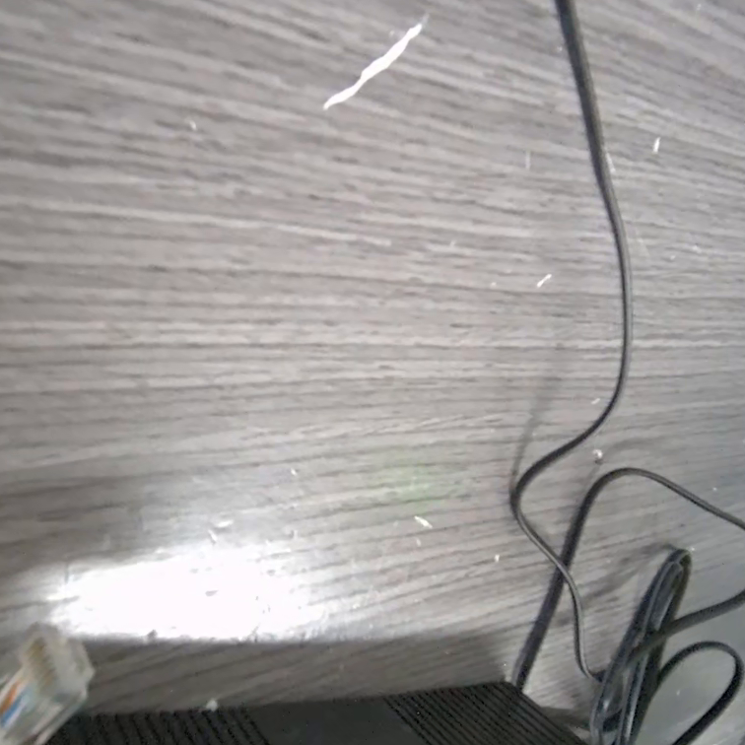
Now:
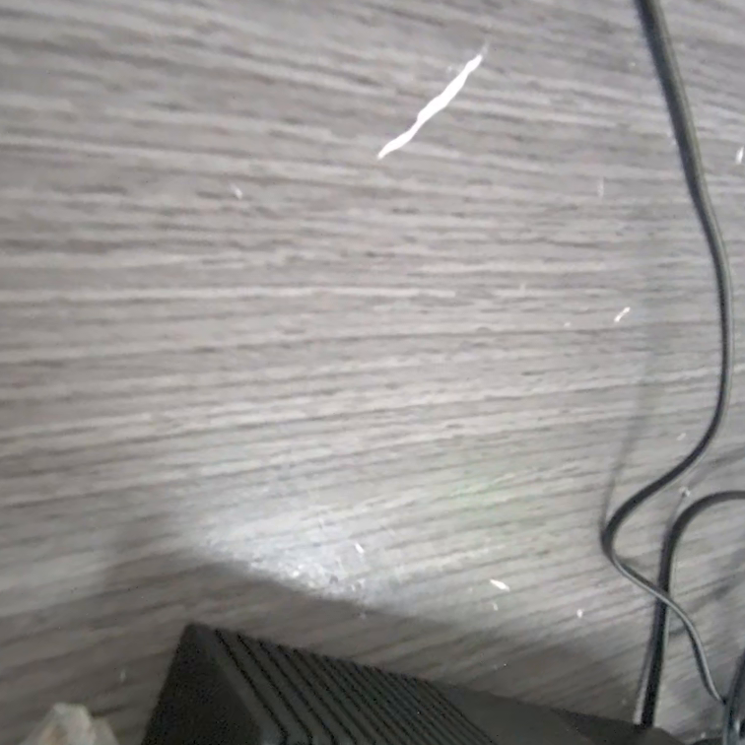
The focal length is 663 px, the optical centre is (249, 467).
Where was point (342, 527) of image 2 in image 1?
[278, 451]
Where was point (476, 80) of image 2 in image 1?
[416, 46]
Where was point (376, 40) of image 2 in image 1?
out of view
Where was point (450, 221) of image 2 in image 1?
[388, 175]
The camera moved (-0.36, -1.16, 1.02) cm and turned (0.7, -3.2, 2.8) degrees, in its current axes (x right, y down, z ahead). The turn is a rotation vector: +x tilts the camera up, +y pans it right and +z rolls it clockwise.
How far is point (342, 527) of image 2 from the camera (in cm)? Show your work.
In image 1: (278, 451)
Lens distortion: small
With the camera's turn undone = (278, 451) rotated by (-0.7, 3.2, -2.8) degrees = (315, 457)
Disparity in y = 457 − 527 = -70 px
Pixels from centre = 457 − 467 = -10 px
Depth = (focal length × move down − pixels from centre × move ahead) ÷ disparity = (663 × (-1.16) − (-10) × 1.02) ÷ (-70) = (-769.08 − (-10.2)) ÷ (-70) = -758.88 ÷ (-70) = 10.8 cm
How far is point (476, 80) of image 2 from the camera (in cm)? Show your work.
In image 1: (416, 46)
Lens distortion: small, but non-square pixels can throw off triangulation
Depth ≈ 10.5 cm
